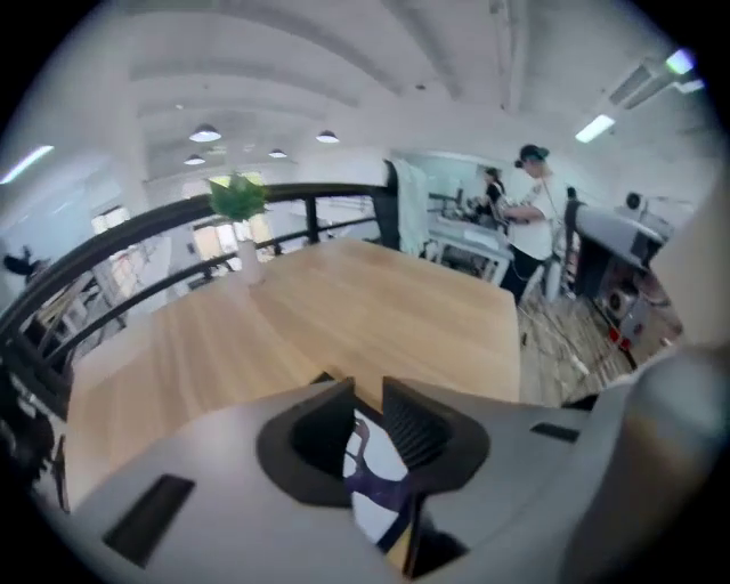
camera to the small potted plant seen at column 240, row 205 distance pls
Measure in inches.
The small potted plant seen at column 240, row 205 sits about 11.1in away.
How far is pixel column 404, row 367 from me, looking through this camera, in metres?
0.268m.
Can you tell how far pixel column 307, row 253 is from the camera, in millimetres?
Around 630mm.
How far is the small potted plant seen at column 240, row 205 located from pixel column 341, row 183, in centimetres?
Roughly 70.1cm in a straight line.
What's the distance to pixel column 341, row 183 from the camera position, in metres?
Looks like 0.832m.
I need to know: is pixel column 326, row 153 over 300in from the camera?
no
